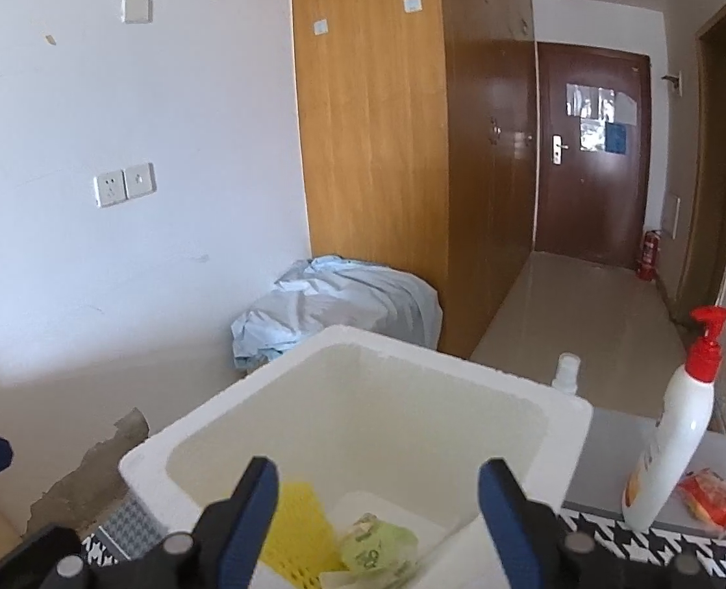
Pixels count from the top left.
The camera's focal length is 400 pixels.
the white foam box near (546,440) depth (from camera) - 6.2in
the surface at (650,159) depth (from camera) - 105.2in
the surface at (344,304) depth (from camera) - 50.8in
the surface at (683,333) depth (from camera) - 76.5in
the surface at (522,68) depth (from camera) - 91.3in
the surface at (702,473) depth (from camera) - 10.2in
